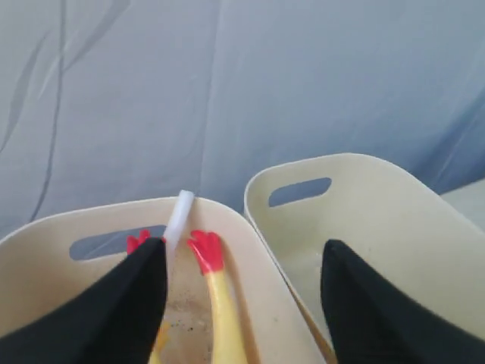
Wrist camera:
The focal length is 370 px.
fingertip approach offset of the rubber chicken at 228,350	3.9 in.
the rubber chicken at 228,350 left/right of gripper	Left.
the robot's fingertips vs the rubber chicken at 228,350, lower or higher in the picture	Higher.
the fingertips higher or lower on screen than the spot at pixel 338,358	Higher.
